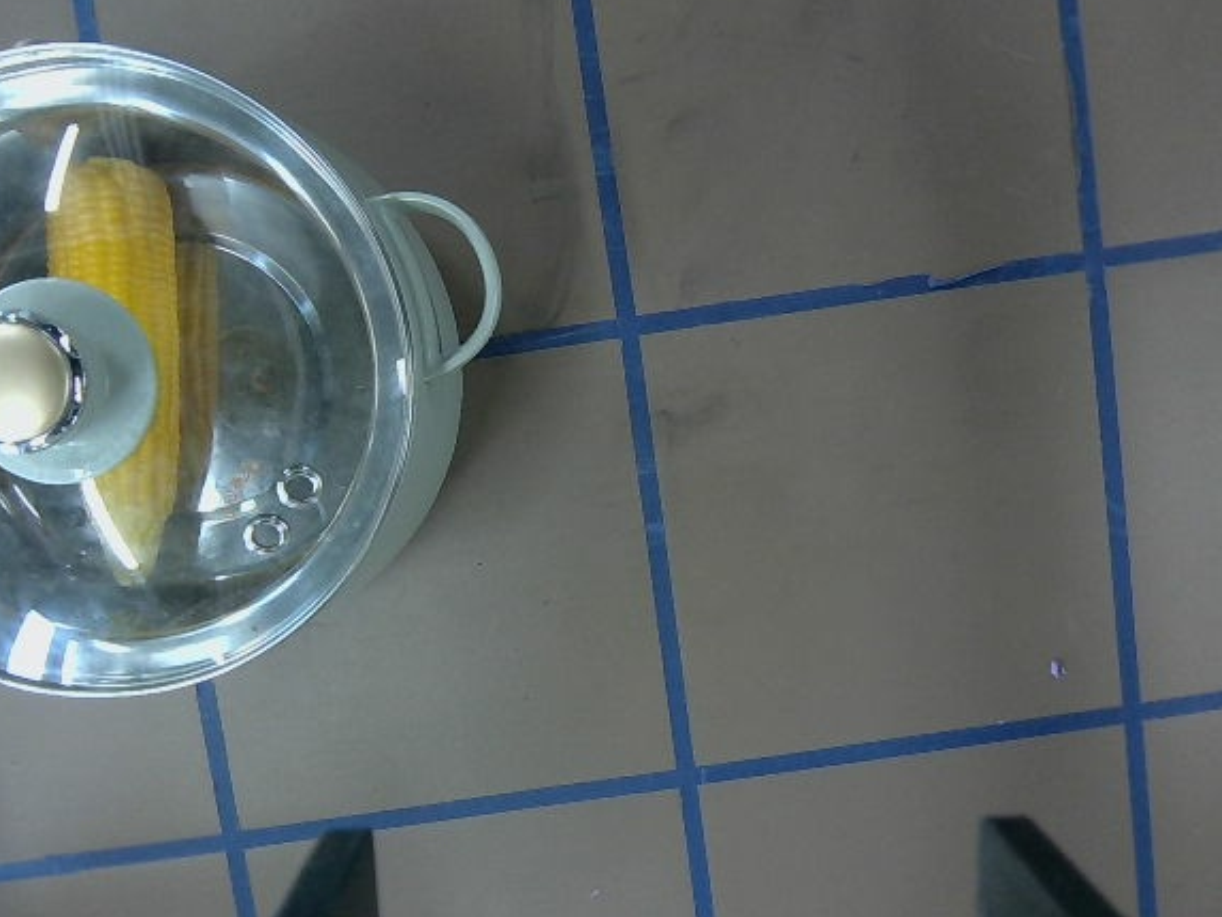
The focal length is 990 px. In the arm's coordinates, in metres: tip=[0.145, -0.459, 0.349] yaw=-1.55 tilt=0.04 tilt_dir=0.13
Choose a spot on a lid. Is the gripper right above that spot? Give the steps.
Lid: at (271, 350)
Where the gripper would land: (625, 556)
Error right in the picture ≈ -0.151 m
Error up in the picture ≈ 0.101 m
Picture right, in the arm's axes = (cos(yaw), sin(yaw)) = (cos(-1.55), sin(-1.55)) = (0.021, -1.000)
Picture up, in the arm's axes = (-sin(yaw), cos(yaw)) = (1.000, 0.021)
Move = error right * picture right + error up * picture up = -0.151 * (0.021, -1.000) + 0.101 * (1.000, 0.021) = (0.098, 0.153) m
Target = tip + move = (0.145, -0.459) + (0.098, 0.153) = (0.243, -0.306) m
Length of the move = sqrt(0.098^2 + 0.153^2) = 0.182 m
Lined up (within 0.02 m)? 0.182 >= 0.02, so no
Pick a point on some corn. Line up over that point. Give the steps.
Corn: at (120, 265)
Where the gripper would land: (625, 556)
Error right in the picture ≈ -0.205 m
Error up in the picture ≈ 0.134 m
Picture right, in the arm's axes = (cos(yaw), sin(yaw)) = (cos(-1.55), sin(-1.55)) = (0.021, -1.000)
Picture up, in the arm's axes = (-sin(yaw), cos(yaw)) = (1.000, 0.021)
Move = error right * picture right + error up * picture up = -0.205 * (0.021, -1.000) + 0.134 * (1.000, 0.021) = (0.130, 0.208) m
Target = tip + move = (0.145, -0.459) + (0.130, 0.208) = (0.275, -0.251) m
Length of the move = sqrt(0.130^2 + 0.208^2) = 0.245 m
Lined up before moving (within 0.02 m)? 0.245 >= 0.02, so no
